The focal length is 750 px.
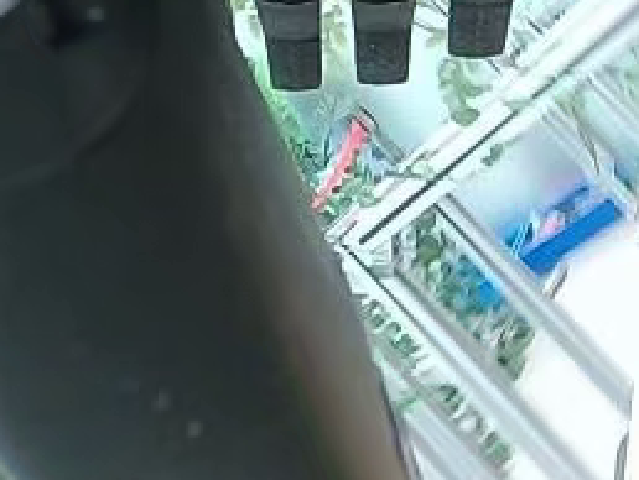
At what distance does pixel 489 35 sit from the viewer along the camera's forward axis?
14.9cm

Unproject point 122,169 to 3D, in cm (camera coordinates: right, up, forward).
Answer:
(-1.7, 0.6, 6.3)

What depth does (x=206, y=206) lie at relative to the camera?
6.9 cm

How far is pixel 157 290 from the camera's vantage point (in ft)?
0.228

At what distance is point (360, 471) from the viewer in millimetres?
91

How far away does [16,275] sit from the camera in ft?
0.214

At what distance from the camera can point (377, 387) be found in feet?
0.311

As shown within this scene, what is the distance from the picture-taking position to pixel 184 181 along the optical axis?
6.7 cm

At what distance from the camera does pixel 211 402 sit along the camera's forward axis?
0.253ft

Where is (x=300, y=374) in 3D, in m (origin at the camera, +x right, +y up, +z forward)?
(-0.002, -0.014, 0.082)

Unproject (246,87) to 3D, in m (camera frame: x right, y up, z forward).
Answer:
(-0.007, 0.015, 0.071)

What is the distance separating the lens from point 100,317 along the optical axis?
2.72 inches

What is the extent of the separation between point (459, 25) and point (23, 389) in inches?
4.11
